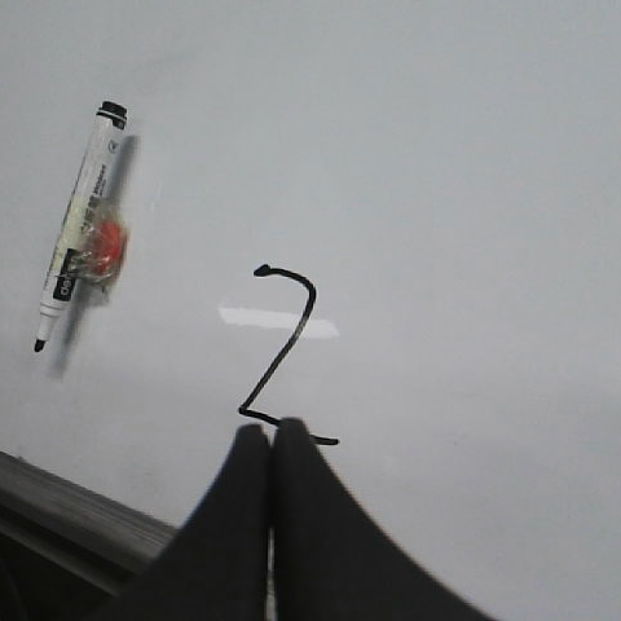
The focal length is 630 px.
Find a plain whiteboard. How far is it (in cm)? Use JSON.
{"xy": [462, 164], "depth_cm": 24.9}
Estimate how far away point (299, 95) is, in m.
0.30
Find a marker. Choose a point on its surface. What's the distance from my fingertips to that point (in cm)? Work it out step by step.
Where the fingertips would meet: at (276, 469), depth ≈ 11.7 cm
Marker: at (110, 117), depth ≈ 33.3 cm
Forward = object depth - fingertip depth = 33.3 - 11.7 = 21.6 cm
Right of the fingertips ≈ -8.6 cm
Down from the fingertips ≈ -12.6 cm
Total distance = √(forward² + right² + down²) = √(21.6² + (-8.6)² + (-12.6)²) = 26.4 cm
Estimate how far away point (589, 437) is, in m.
0.21
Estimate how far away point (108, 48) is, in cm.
38.5
